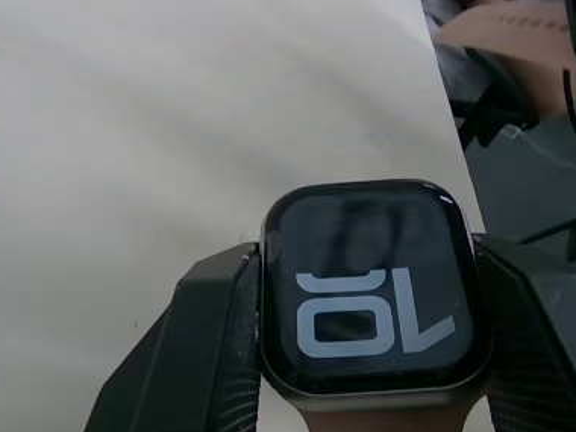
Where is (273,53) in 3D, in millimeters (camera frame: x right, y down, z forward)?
(-7, -75, 274)

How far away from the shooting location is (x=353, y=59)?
325 millimetres

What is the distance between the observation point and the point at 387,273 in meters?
0.09

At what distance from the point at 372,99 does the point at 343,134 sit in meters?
0.05

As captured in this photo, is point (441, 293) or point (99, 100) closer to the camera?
point (441, 293)

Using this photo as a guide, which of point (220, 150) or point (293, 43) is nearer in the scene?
point (220, 150)

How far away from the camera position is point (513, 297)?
0.254ft

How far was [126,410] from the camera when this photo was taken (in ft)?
0.21

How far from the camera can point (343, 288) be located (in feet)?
0.29

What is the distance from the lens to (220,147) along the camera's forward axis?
0.693 ft

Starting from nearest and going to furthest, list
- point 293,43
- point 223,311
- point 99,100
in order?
1. point 223,311
2. point 99,100
3. point 293,43

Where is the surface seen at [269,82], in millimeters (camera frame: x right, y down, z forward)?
(-8, -58, 258)

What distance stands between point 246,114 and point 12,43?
3.34 inches

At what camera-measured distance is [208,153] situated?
0.21m

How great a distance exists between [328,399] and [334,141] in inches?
7.47

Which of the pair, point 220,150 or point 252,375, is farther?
point 220,150

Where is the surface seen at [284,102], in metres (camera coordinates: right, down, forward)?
(-0.002, -0.049, 0.256)

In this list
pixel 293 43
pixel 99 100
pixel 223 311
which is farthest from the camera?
pixel 293 43

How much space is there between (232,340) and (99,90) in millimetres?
141

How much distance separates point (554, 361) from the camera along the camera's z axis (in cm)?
6.3

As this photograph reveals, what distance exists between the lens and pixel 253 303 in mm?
92

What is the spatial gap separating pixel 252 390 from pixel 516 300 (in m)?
0.04

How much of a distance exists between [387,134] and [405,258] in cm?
21.3
